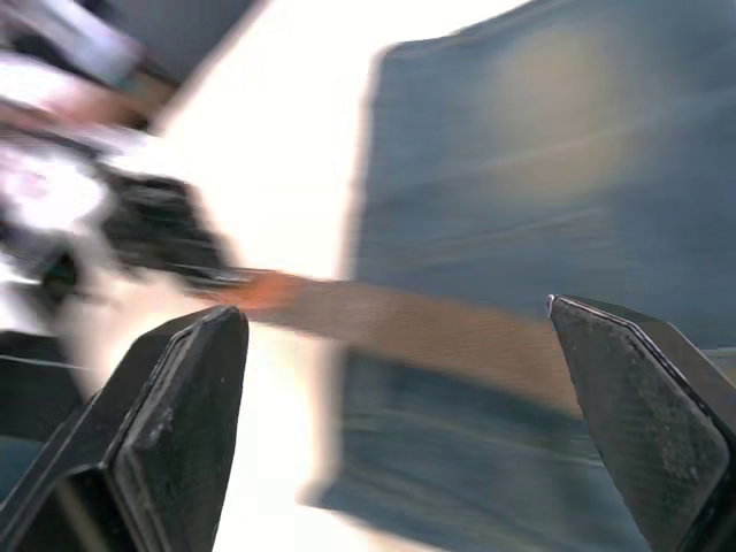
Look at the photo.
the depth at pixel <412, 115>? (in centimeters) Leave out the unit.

34.6

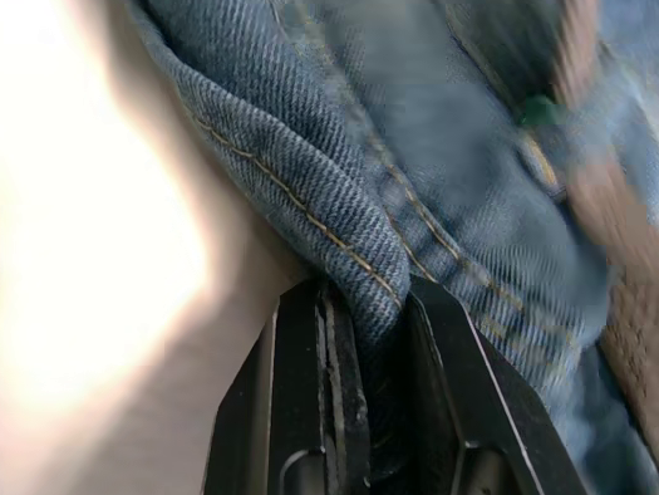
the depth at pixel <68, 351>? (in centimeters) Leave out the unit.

7.4

